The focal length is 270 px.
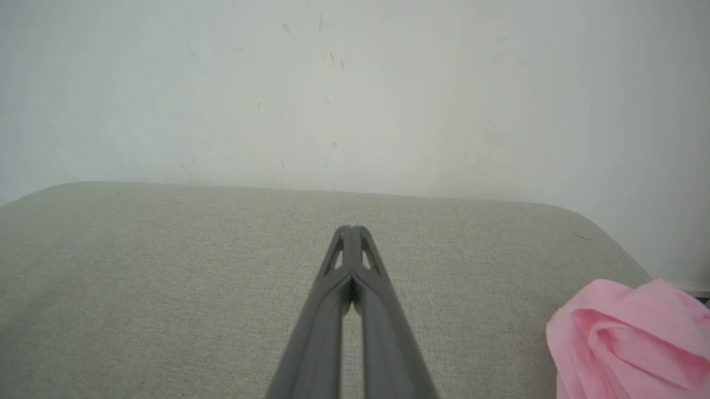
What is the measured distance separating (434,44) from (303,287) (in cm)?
43.1

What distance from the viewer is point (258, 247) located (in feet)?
1.06

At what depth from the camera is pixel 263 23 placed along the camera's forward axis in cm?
47.5

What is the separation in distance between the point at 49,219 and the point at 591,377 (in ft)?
2.19

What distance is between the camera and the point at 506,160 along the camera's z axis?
21.07 inches

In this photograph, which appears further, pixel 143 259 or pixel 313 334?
pixel 143 259

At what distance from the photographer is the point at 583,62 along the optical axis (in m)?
0.43

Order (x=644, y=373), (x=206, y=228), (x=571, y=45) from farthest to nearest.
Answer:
(x=571, y=45), (x=206, y=228), (x=644, y=373)

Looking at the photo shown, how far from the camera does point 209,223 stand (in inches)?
14.79

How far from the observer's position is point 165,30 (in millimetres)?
508

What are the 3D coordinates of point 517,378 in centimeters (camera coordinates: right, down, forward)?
(12.2, 13.4, 19.7)

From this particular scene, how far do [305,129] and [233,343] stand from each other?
43.4 centimetres

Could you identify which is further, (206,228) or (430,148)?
(430,148)

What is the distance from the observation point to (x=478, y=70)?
46.1 cm

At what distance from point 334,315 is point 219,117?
0.62 meters

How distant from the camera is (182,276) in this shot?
0.932ft

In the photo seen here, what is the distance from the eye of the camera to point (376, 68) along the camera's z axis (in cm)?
48.5

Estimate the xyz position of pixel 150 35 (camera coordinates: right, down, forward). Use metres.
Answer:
(-0.394, -0.317, 0.516)

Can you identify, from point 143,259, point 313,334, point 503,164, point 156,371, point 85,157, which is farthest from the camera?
point 85,157

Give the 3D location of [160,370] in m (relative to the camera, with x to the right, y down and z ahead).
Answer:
(-0.148, 0.133, 0.205)

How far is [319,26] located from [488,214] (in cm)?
41.4

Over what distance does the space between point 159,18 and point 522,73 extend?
0.66m

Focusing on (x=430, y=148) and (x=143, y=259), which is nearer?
(x=143, y=259)
